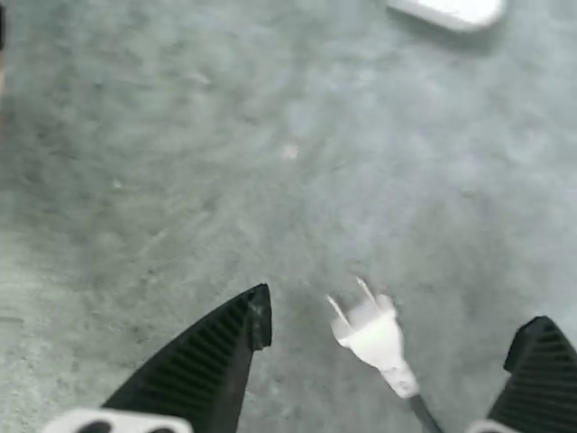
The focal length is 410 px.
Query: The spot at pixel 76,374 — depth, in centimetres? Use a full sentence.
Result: The spot at pixel 76,374 is at a depth of 19.5cm.
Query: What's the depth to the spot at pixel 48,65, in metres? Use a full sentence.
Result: Seen from the camera, the spot at pixel 48,65 lies at a depth of 0.132m.
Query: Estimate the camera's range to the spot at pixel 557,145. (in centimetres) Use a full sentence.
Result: From where the picture was taken, the spot at pixel 557,145 is about 14.1cm away.
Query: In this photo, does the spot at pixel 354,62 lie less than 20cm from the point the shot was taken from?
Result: yes
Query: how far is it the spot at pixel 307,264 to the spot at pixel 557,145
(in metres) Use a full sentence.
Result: A straight line from the spot at pixel 307,264 to the spot at pixel 557,145 would be 0.098m long.
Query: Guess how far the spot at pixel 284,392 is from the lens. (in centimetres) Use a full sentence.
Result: The spot at pixel 284,392 is at a depth of 19.8cm.
